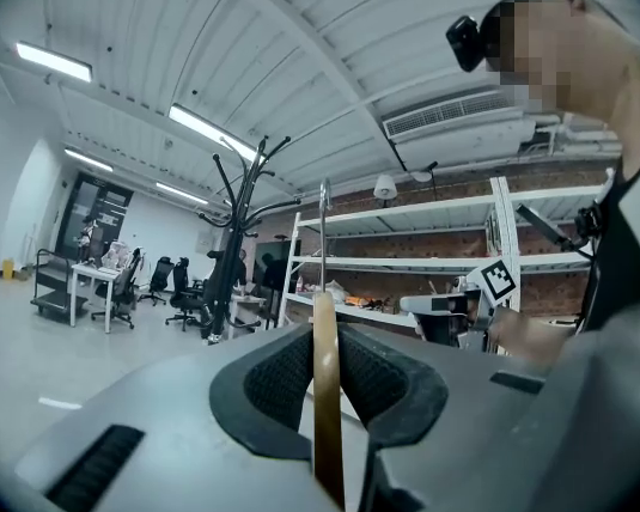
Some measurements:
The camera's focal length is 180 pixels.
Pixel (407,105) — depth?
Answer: 130.8 cm
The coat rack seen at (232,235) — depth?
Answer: 57.1 cm
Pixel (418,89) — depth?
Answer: 109.8 cm
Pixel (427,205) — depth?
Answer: 126.6 cm
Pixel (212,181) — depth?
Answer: 335.2 cm
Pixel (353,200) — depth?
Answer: 251.8 cm
